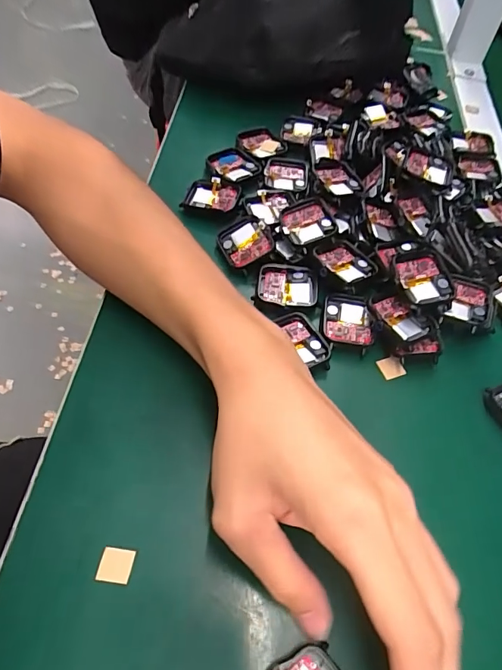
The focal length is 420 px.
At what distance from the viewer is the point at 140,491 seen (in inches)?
9.38

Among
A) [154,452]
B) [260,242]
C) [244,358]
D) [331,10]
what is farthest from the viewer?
[331,10]

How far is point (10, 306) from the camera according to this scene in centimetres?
123.4

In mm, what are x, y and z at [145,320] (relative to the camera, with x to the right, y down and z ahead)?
(-67, -8, 277)

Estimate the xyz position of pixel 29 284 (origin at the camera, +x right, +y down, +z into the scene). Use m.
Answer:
(-0.653, -0.140, 1.300)

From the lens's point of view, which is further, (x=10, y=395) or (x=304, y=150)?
(x=10, y=395)

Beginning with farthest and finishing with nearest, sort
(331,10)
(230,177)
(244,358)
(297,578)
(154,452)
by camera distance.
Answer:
(331,10) → (230,177) → (154,452) → (244,358) → (297,578)

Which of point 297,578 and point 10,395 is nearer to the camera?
point 297,578

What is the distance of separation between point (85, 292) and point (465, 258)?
1.173m

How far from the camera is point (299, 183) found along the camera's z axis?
0.378 meters

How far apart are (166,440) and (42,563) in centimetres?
9.5

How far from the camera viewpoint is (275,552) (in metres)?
0.172

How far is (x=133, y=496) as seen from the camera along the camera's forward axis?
9.37 inches

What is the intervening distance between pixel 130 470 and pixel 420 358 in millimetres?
195

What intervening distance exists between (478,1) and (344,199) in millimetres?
334

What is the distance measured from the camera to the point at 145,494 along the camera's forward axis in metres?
0.238

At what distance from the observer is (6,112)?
0.316 m

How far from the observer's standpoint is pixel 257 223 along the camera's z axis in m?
0.334

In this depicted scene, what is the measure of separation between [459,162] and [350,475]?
36.4 centimetres

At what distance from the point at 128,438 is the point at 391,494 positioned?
15.7cm

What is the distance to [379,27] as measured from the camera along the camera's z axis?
1.522 feet

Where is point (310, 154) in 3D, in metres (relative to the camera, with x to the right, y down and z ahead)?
(0.053, -0.154, 0.390)

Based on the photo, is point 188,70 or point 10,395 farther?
point 10,395
